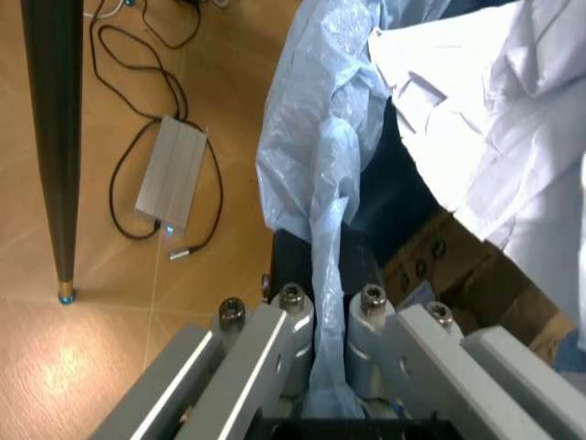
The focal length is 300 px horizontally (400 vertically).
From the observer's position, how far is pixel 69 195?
1.402ft

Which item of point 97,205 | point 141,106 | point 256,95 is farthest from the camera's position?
point 256,95

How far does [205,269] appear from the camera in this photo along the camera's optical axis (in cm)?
83.3

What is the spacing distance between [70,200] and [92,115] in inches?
19.39

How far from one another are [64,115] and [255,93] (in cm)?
82.9

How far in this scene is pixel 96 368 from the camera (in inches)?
25.94

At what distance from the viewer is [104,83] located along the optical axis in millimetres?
869

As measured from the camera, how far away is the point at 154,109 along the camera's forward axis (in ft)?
2.998

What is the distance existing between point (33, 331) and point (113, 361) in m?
0.165

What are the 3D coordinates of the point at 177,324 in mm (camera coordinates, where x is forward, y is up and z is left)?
(757, -193, 293)

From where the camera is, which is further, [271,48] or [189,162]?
[271,48]

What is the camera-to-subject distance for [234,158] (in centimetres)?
98.9

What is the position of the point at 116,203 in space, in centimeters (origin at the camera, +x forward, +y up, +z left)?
(78.3, 4.1, 46.5)

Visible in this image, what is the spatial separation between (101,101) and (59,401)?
1.954ft

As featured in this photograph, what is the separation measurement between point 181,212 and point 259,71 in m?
0.578

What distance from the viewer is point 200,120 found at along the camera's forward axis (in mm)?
974

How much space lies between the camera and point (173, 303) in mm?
771

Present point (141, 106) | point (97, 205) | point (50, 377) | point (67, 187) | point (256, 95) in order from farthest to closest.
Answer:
1. point (256, 95)
2. point (141, 106)
3. point (97, 205)
4. point (50, 377)
5. point (67, 187)

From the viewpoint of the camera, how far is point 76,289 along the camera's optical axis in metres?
0.687

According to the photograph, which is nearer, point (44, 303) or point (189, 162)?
point (44, 303)

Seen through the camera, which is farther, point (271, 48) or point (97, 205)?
point (271, 48)

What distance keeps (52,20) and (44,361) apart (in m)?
0.590

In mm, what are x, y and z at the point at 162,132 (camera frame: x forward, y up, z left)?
(853, 198, 373)
